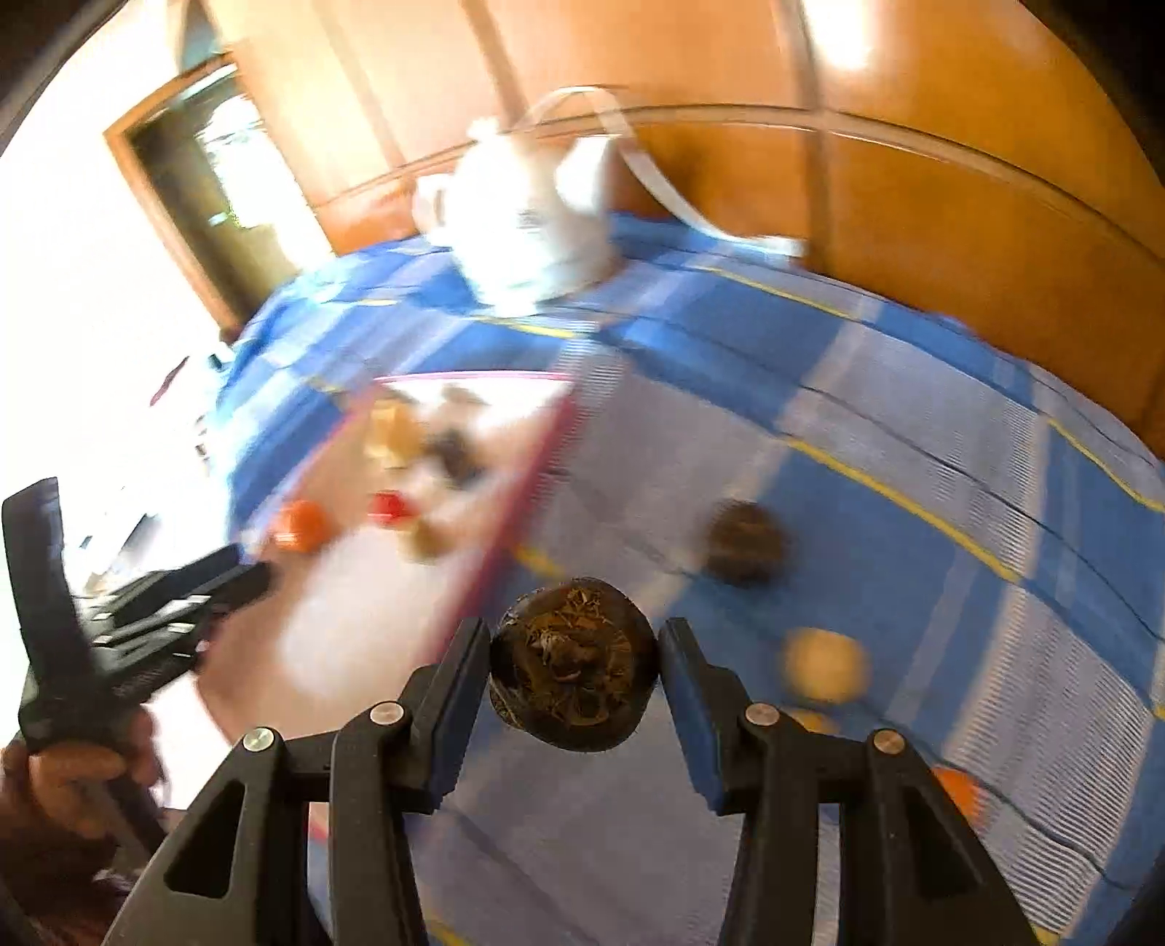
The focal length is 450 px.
Would the small yellow fruit at x=827, y=668 appear on the right or left if this photo were shown mirrored?
Answer: Left
Which way would you flick the small yellow fruit at x=827, y=668, left or right from the camera's view, to widen its gap to the orange at x=301, y=527?
Answer: Right
Reading the scene right to left like a line of text, which comes first, the orange at x=301, y=527 or the white ceramic kettle?
Answer: The white ceramic kettle
